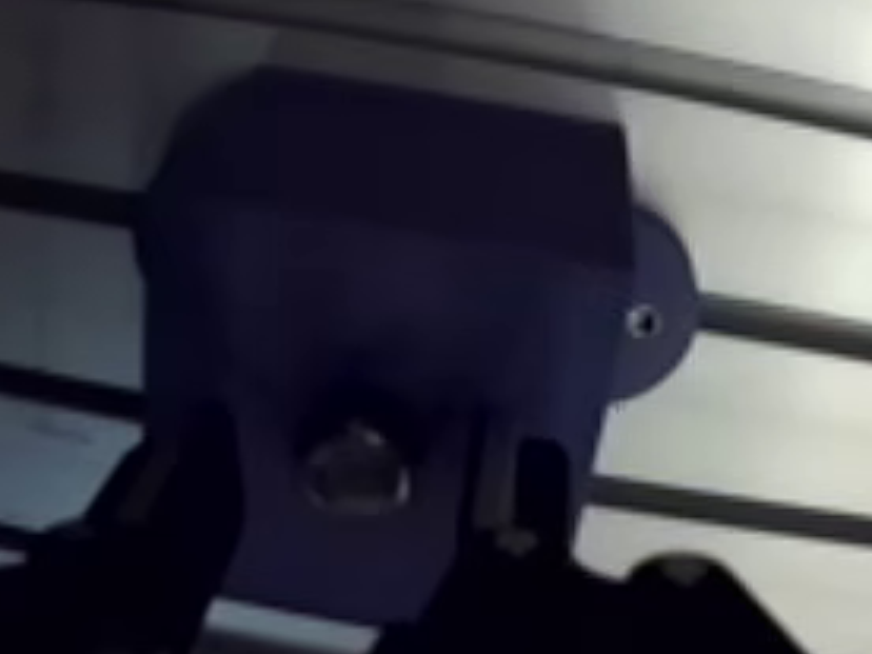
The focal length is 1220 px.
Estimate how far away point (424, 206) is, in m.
0.185
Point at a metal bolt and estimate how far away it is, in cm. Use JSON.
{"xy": [355, 475], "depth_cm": 18.1}
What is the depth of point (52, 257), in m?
0.255
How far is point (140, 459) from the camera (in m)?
0.160
